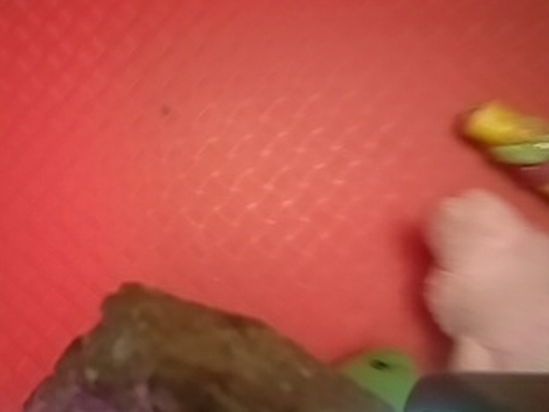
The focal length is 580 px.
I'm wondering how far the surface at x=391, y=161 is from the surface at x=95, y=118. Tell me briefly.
About 10 cm, straight-line.

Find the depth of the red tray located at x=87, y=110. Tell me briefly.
Maybe 20 cm.

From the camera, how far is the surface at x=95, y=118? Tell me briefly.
20 cm, roughly.

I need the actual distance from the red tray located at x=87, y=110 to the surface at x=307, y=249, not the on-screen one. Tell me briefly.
9 cm

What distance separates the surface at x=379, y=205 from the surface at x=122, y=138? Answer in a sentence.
It's about 9 cm.

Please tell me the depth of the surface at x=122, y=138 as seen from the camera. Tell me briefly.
Depth: 20 cm.

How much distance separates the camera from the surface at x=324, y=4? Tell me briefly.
Estimated at 20 cm.

